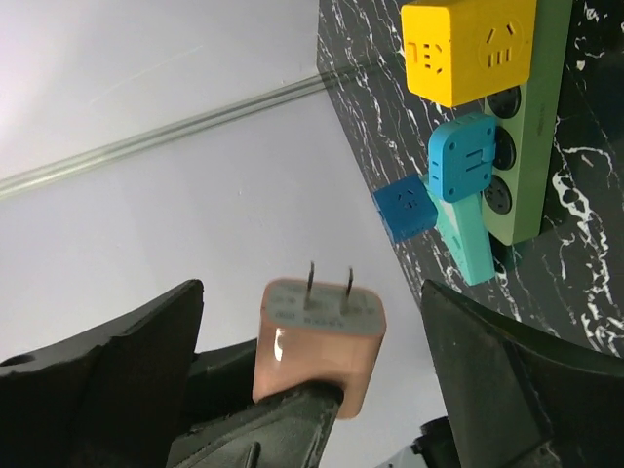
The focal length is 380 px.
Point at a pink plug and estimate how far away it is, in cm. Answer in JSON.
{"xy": [317, 341], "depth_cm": 12.1}
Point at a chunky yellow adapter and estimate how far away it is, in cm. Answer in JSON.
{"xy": [468, 49], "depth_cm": 22.4}
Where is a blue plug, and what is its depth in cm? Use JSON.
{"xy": [460, 161], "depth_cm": 29.7}
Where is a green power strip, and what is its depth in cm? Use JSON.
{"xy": [546, 146], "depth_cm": 29.1}
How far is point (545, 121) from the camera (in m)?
0.278
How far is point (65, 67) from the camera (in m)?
0.640
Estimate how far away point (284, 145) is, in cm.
92.6
